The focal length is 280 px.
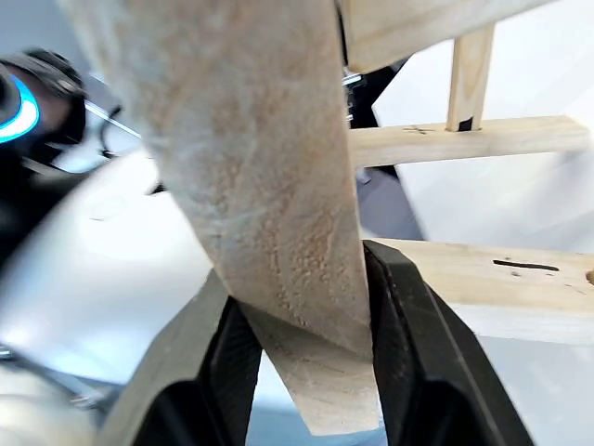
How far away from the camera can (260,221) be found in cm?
5.7

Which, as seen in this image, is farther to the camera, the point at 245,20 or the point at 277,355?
the point at 277,355

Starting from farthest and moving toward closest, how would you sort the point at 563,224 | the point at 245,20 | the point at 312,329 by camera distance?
the point at 563,224 > the point at 312,329 > the point at 245,20

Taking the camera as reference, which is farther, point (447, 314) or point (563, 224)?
point (563, 224)

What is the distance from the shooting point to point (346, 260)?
0.201 feet

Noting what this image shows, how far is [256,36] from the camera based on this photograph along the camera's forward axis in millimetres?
51

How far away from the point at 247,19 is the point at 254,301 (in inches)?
2.19

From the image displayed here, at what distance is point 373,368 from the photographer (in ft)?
0.26

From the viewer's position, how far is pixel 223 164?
0.184 ft

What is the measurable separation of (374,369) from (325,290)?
0.03 metres

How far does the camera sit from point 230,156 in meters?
0.06

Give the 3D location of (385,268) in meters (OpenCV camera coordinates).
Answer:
(0.019, 0.008, 0.068)

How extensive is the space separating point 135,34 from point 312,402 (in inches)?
4.43

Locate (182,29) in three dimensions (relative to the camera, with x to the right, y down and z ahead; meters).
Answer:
(-0.022, -0.036, 0.049)

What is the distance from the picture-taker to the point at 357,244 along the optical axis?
0.198 ft

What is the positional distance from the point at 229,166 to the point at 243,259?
0.02 m

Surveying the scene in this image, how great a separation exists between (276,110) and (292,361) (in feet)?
0.22

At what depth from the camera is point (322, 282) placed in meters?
0.06

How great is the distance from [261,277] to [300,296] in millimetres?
10

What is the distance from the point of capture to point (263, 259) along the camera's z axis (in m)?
0.06

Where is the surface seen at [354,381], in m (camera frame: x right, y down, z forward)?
(0.014, 0.046, 0.088)

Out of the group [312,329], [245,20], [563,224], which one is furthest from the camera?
[563,224]

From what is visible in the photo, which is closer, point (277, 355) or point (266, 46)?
point (266, 46)
